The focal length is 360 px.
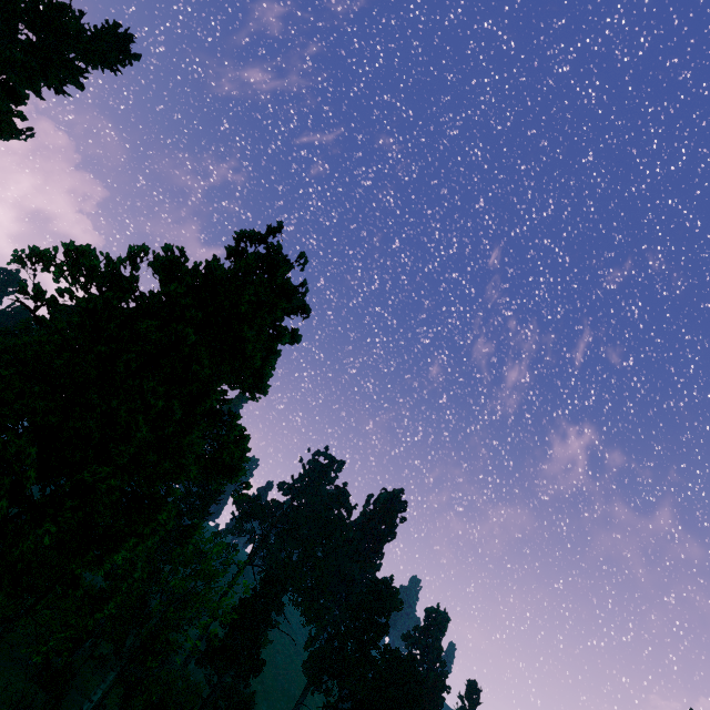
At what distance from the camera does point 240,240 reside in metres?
17.2

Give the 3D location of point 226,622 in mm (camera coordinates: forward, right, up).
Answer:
(42688, -15408, -32216)

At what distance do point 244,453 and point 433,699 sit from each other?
3504 inches

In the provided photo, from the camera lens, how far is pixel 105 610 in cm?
1402

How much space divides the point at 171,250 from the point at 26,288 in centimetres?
517

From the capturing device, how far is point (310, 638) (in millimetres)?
66875

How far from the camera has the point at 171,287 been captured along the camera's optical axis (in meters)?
12.2

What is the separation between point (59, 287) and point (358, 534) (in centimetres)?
7869

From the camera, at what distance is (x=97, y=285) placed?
1144 centimetres

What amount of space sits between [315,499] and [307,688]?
32835 mm

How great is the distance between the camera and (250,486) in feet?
68.9

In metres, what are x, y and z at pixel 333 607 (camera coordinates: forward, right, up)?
(71.19, -4.34, -50.61)

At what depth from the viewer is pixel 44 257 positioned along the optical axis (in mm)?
9281

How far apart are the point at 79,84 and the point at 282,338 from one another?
69.0 m

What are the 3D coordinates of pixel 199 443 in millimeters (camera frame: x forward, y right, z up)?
(14141, -6209, -3513)

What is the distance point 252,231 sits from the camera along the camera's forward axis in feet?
60.5

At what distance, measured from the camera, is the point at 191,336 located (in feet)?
41.0
